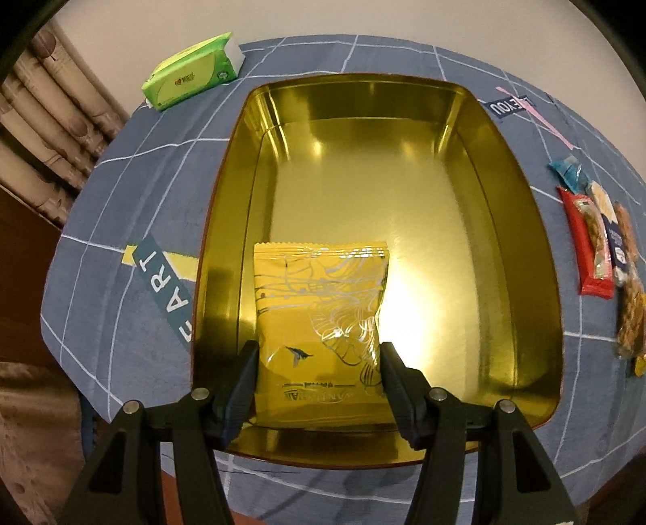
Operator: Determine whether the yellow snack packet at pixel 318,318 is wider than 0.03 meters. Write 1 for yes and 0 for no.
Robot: 1
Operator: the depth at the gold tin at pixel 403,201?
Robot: 0.156 meters.
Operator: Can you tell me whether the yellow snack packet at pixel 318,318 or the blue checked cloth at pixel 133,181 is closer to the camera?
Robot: The yellow snack packet.
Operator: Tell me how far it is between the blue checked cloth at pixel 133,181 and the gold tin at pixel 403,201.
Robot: 0.275 meters.
